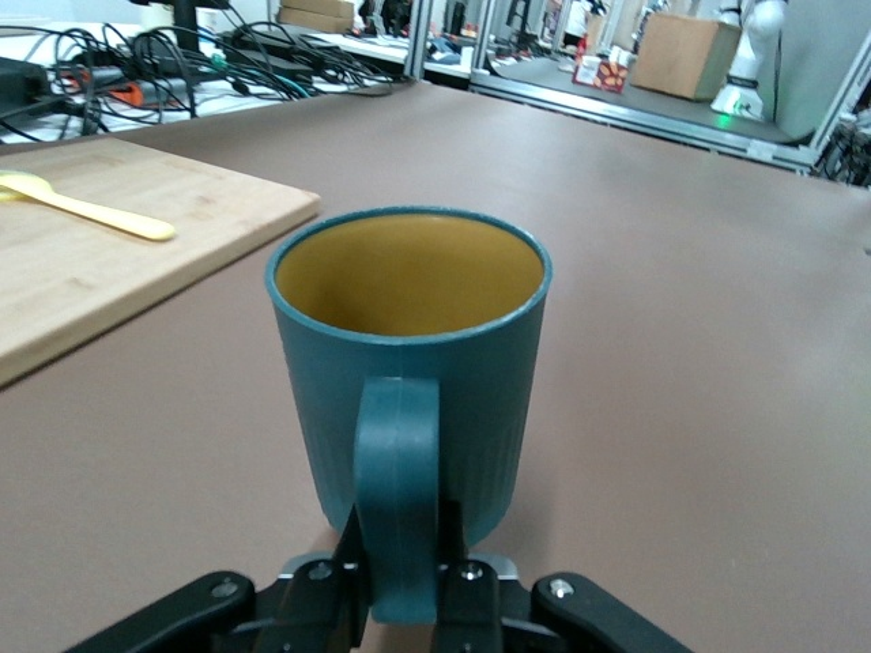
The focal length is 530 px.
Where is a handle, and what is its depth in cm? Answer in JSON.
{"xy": [398, 422], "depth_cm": 11.0}
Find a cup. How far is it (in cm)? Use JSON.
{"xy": [410, 306], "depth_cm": 18.8}
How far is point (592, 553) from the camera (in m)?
0.22
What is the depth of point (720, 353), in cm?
39.4
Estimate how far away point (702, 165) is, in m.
1.08
